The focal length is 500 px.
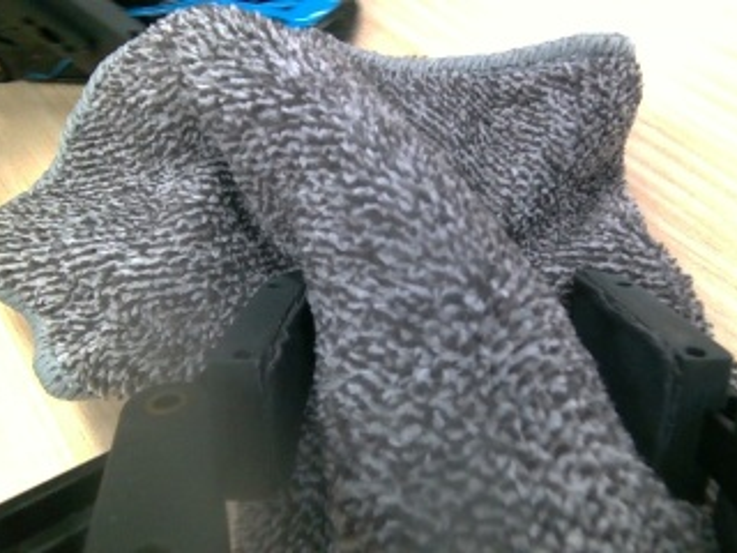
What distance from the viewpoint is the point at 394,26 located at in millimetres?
170

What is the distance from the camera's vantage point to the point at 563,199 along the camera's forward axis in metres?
0.102

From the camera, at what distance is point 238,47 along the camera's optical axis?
92 millimetres

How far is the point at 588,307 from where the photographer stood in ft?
0.286

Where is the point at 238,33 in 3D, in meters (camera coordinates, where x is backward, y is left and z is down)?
(-0.093, 0.024, -0.045)

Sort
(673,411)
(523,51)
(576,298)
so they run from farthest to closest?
1. (523,51)
2. (576,298)
3. (673,411)

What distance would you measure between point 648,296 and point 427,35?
0.122 meters

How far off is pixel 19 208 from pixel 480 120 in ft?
0.335

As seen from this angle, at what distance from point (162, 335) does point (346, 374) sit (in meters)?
0.041

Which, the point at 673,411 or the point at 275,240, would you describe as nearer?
the point at 673,411

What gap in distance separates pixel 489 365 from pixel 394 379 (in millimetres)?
13

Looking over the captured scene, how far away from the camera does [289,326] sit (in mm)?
78

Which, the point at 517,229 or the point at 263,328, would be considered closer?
the point at 263,328

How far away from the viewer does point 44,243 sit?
0.102 m

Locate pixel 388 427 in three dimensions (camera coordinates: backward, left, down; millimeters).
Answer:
(-65, -3, 20)

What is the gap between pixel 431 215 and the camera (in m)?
0.076

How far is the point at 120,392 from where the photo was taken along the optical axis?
0.094 metres

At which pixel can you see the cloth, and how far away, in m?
(374, 266), 0.075 m
